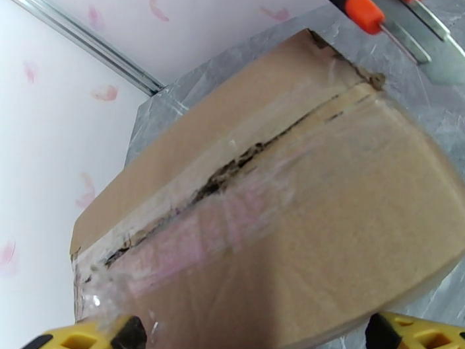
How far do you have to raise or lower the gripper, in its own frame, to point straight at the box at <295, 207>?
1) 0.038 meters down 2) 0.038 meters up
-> 2) 0.038 meters up
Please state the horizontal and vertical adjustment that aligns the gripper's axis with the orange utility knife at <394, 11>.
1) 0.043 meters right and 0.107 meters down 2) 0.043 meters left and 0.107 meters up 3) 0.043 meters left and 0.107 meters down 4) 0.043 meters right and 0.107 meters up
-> 4) 0.043 meters right and 0.107 meters up
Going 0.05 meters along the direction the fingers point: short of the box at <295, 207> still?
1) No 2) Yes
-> 1) No
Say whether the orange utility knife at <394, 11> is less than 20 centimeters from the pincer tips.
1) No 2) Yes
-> 2) Yes
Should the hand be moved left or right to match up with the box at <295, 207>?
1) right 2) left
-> 1) right
